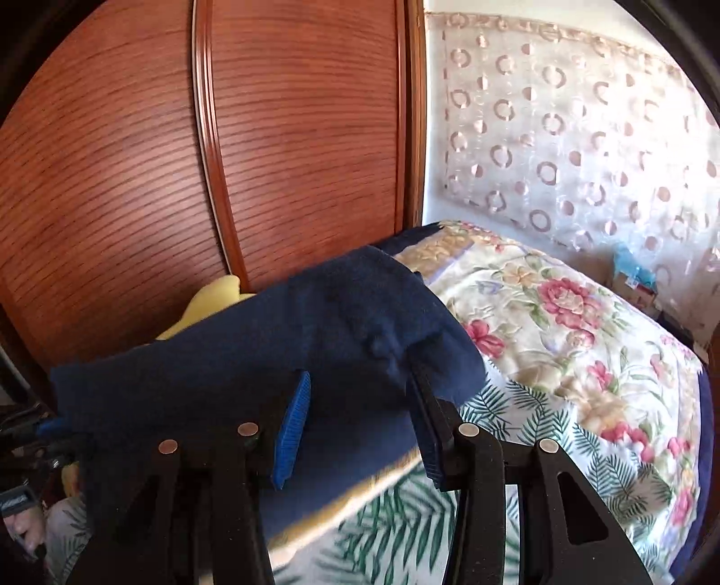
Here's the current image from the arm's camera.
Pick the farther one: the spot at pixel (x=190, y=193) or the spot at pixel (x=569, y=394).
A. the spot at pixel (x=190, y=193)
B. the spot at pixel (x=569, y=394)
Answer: A.
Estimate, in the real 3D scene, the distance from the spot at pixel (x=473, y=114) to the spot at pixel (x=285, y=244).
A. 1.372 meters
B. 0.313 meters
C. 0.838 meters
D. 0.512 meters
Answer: A.
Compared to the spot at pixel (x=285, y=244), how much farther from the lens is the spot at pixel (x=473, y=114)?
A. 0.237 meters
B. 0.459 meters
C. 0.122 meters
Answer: B.
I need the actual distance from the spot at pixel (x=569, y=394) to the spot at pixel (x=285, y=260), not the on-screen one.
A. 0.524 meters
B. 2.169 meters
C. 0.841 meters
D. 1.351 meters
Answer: C.
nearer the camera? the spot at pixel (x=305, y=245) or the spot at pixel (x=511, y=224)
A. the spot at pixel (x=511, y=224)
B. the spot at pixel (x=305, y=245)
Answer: B.
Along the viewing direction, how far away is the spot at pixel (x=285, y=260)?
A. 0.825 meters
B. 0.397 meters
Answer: A.
